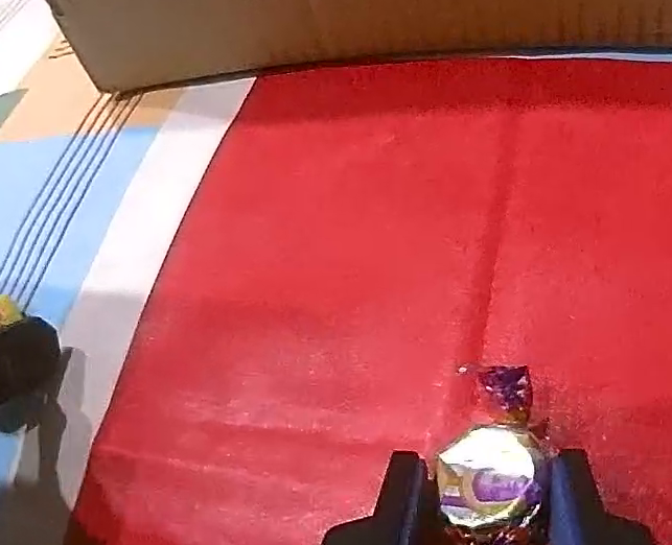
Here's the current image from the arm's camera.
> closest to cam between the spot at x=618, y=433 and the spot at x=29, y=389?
the spot at x=618, y=433
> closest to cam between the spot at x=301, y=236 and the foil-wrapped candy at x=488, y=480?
the foil-wrapped candy at x=488, y=480
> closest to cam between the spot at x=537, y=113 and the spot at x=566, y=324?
the spot at x=566, y=324
